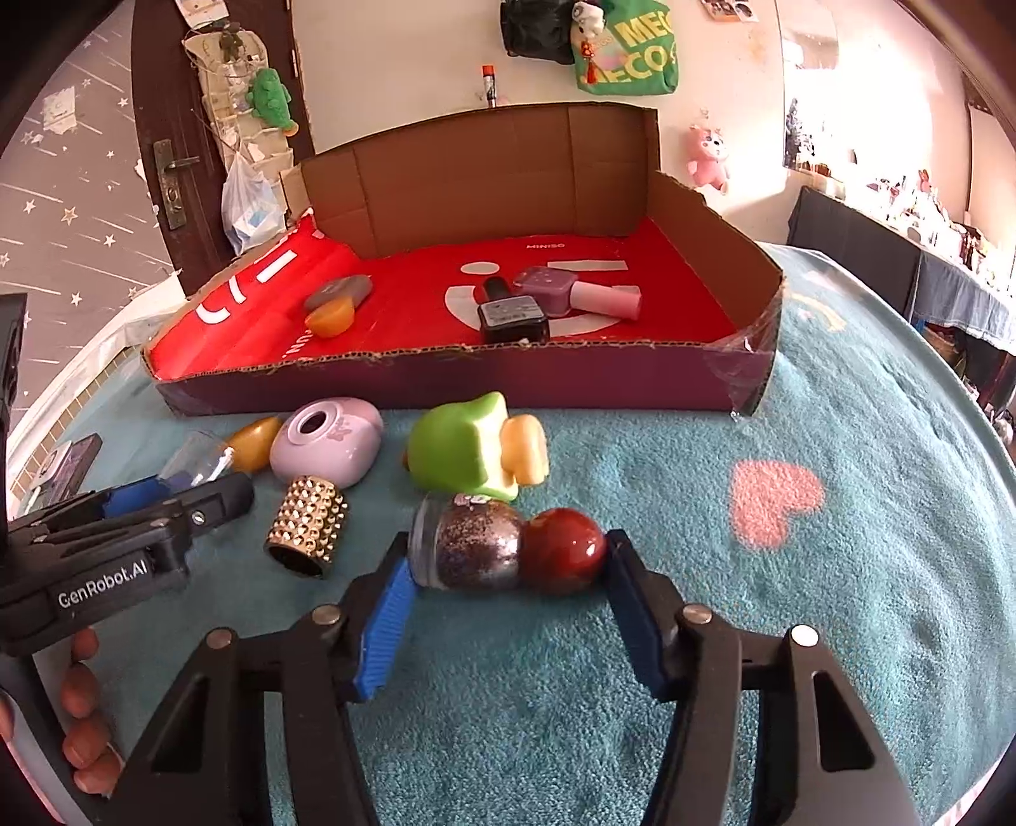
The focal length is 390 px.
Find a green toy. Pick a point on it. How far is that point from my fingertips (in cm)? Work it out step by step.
Where the fingertips would meet: at (512, 548), depth ≈ 12.9 cm
Green toy: at (463, 445), depth ≈ 11.8 cm
Forward = object depth - fingertip depth = 11.8 - 12.9 = -1.1 cm
Right of the fingertips ≈ -1.5 cm
Down from the fingertips ≈ -3.5 cm
Distance = sqrt(forward^2 + right^2 + down^2) = sqrt((-1.1)^2 + (-1.5)^2 + (-3.5)^2) = 4.0 cm
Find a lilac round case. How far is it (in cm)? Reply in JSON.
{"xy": [329, 440], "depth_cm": 14.2}
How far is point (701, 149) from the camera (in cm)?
88.7
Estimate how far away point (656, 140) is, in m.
0.24
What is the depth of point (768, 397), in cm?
16.4
